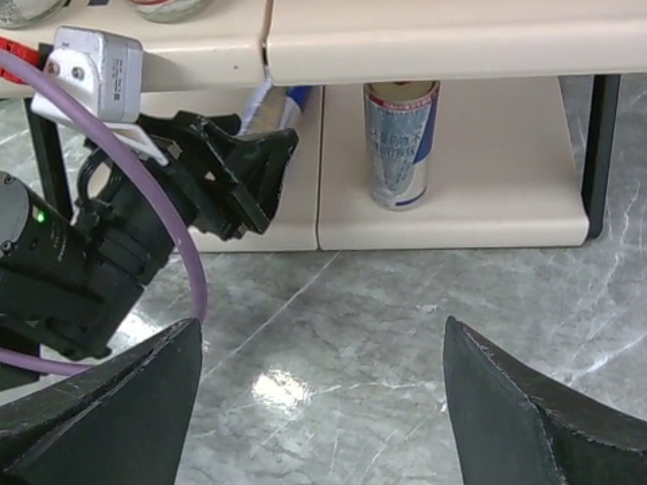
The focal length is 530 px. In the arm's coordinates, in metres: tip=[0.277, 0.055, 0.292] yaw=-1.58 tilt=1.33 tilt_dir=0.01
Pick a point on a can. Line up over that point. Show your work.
Can: pixel (398, 108)
Going straight down, the gripper lands at: (368, 453)
Gap right in the picture ≈ 0.032 m
Gap up in the picture ≈ 0.201 m
Picture right, in the arm's axes = (cos(yaw), sin(yaw)) = (cos(-1.58), sin(-1.58)) = (-0.009, -1.000)
Picture up, in the arm's axes = (-sin(yaw), cos(yaw)) = (1.000, -0.009)
Move = gap right × picture right + gap up × picture up = 0.032 × (-0.009, -1.000) + 0.201 × (1.000, -0.009) = (0.201, -0.034) m
Goal = tip + move = (0.277, 0.055) + (0.201, -0.034) = (0.478, 0.021) m
Distance to move = √(0.201² + (-0.034)²) = 0.204 m
Already lined up (within 0.02 m)? 0.204 ≥ 0.02, so no
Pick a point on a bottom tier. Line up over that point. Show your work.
Bottom tier: pixel (503, 187)
Going straight down, the gripper lands at: (368, 453)
Gap right in the picture ≈ 0.125 m
Gap up in the picture ≈ 0.218 m
Picture right, in the arm's axes = (cos(yaw), sin(yaw)) = (cos(-1.58), sin(-1.58)) = (-0.009, -1.000)
Picture up, in the arm's axes = (-sin(yaw), cos(yaw)) = (1.000, -0.009)
Move = gap right × picture right + gap up × picture up = 0.125 × (-0.009, -1.000) + 0.218 × (1.000, -0.009) = (0.217, -0.127) m
Goal = tip + move = (0.277, 0.055) + (0.217, -0.127) = (0.494, -0.072) m
Distance to move = √(0.217² + (-0.127)²) = 0.251 m
Already lined up (within 0.02 m)? 0.251 ≥ 0.02, so no
